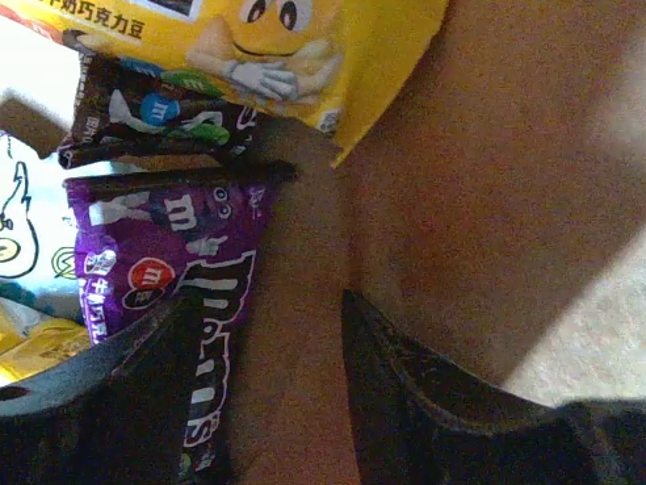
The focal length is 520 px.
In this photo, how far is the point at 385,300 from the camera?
143 mm

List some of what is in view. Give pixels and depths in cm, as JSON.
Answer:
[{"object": "shiny purple snack packet", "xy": [156, 275], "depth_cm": 12.5}]

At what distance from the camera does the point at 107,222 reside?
11.7 centimetres

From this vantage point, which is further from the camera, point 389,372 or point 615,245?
point 615,245

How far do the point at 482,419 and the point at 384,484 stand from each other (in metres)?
0.03

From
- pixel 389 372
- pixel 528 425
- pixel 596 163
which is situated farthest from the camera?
pixel 596 163

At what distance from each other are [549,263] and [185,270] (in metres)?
0.09

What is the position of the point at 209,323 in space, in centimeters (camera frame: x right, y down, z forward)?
(-3.2, 2.3, 14.1)

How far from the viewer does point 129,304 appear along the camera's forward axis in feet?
0.41

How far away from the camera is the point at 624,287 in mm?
114

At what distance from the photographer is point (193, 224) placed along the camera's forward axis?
12.7 centimetres

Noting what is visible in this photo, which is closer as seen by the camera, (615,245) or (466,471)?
(466,471)

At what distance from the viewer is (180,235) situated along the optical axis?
0.13 meters

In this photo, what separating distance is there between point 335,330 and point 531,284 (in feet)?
0.19

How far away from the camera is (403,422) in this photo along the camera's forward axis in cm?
6.8

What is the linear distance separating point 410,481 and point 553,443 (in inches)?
1.32

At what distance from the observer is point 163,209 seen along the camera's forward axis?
0.12 meters

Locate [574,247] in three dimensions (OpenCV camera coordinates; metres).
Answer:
(0.055, 0.001, 0.116)
